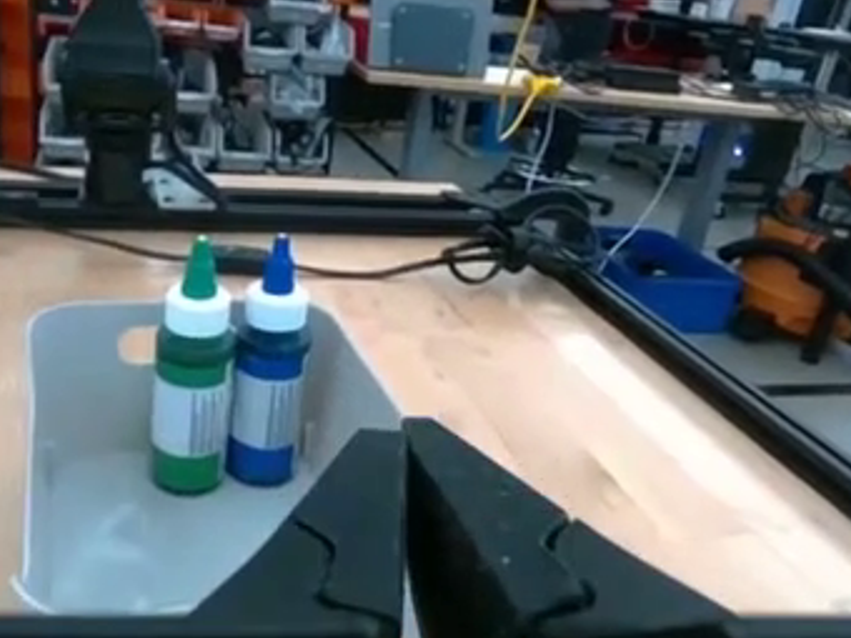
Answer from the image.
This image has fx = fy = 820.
Roughly how long would you say the green bottle @ [186, 399] is?
Options: 2.0 cm | 6.5 cm | 11.8 cm | 3.6 cm
11.8 cm
What's the grasp width for the green bottle @ [186, 399]?
Options: 5.8 cm | 3.4 cm
3.4 cm
Compute the norm of the vector from the green bottle @ [186, 399] to the blue bottle @ [266, 396].
Options: 7.5 cm | 3.6 cm
3.6 cm
